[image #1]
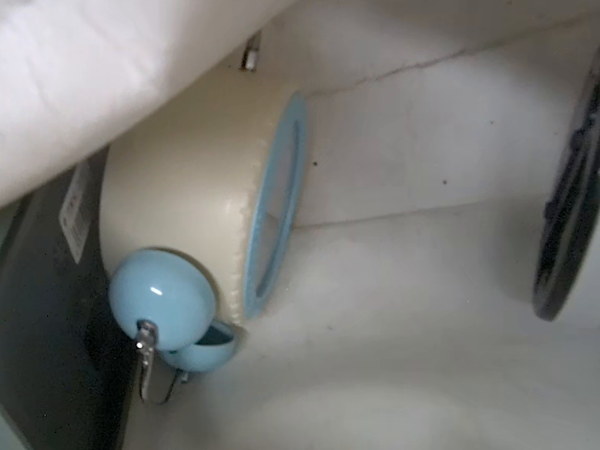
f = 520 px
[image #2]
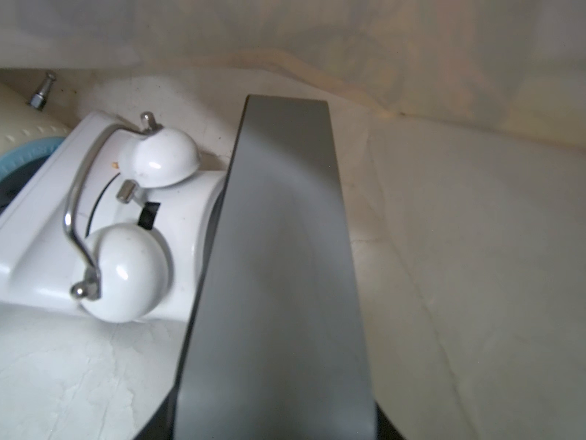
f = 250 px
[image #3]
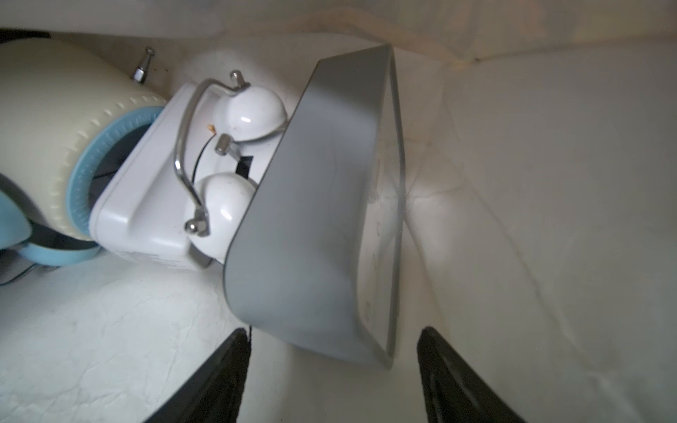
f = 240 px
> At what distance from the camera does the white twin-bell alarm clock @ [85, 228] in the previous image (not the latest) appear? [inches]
roughly 3.2 inches
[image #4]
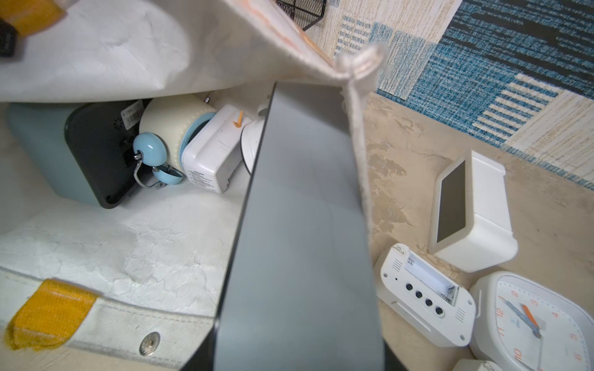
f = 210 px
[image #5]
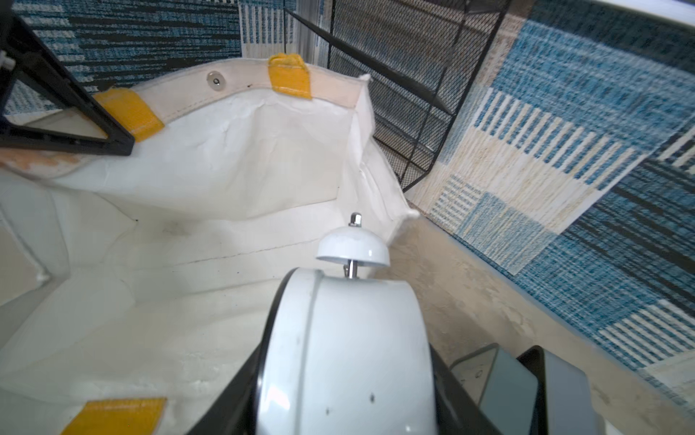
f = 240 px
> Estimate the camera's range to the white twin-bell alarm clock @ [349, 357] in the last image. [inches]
roughly 2.7 inches
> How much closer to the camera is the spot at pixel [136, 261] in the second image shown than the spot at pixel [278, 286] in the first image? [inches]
5.8 inches
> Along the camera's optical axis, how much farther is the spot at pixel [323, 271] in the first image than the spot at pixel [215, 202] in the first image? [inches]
roughly 2.8 inches
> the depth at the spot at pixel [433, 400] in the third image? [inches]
roughly 3.4 inches
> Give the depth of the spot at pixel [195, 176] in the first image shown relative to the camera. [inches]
roughly 6.1 inches
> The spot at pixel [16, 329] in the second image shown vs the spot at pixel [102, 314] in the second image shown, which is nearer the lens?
the spot at pixel [102, 314] in the second image shown
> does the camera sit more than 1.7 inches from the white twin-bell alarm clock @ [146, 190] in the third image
yep
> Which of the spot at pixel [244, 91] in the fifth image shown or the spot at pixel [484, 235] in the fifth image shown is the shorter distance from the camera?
the spot at pixel [244, 91] in the fifth image shown
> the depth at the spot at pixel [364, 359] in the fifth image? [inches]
roughly 2.7 inches
